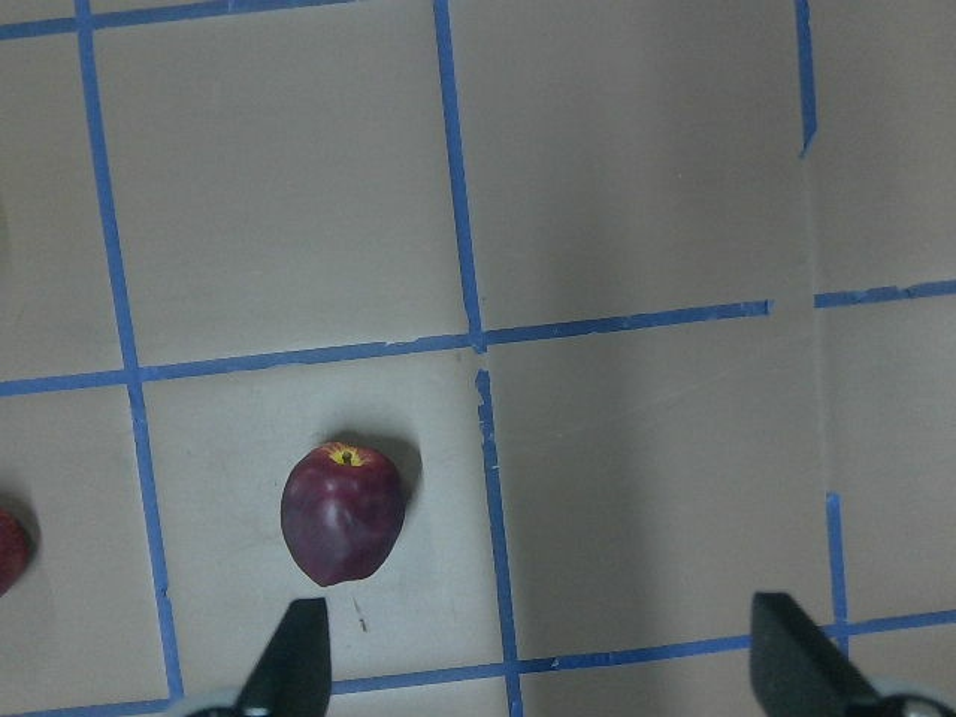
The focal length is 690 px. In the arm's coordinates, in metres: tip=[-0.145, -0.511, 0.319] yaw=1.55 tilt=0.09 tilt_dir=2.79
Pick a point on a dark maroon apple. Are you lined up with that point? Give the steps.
Dark maroon apple: at (341, 513)
Where the gripper would land: (491, 428)
Gap right in the image ≈ -0.093 m
Gap up in the image ≈ -0.040 m
Image right, in the arm's axes = (cos(yaw), sin(yaw)) = (cos(1.55), sin(1.55)) = (0.021, 1.000)
Image up, in the arm's axes = (-sin(yaw), cos(yaw)) = (-1.000, 0.021)
Move = gap right · image right + gap up · image up = -0.093 · (0.021, 1.000) + (-0.040) · (-1.000, 0.021) = (0.038, -0.094) m
Goal = tip + move = (-0.145, -0.511) + (0.038, -0.094) = (-0.107, -0.605) m
Distance to move = √(0.038² + (-0.094)²) = 0.101 m
Lined up (within 0.02 m)? 0.101 ≥ 0.02, so no
